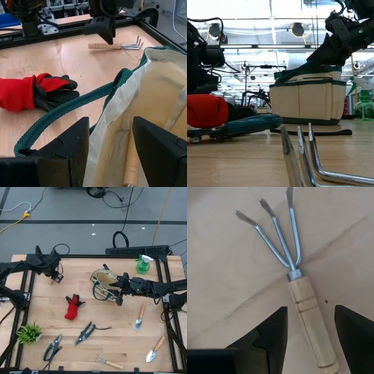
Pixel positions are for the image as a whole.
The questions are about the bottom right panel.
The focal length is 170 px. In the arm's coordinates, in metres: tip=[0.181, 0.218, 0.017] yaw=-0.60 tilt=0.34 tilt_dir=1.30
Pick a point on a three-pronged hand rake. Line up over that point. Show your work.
Three-pronged hand rake: at (281, 238)
Spot straight below the gripper: (310, 308)
Gap right in the image ~ -0.021 m
Gap up in the image ~ 0.051 m
Image right, in the arm's axes = (cos(yaw), sin(yaw)) = (cos(-0.60), sin(-0.60)) = (0.825, -0.565)
Image up, in the arm's axes = (-sin(yaw), cos(yaw)) = (0.565, 0.825)
Move = gap right * image right + gap up * image up = -0.021 * (0.825, -0.565) + 0.051 * (0.565, 0.825) = (0.011, 0.054) m
Goal = tip + move = (0.181, 0.218) + (0.011, 0.054) = (0.192, 0.272) m
Length of the move = sqrt(0.011**2 + 0.054**2) = 0.055 m
Lined up to begin with (within 0.02 m)? 0.055 >= 0.02, so no
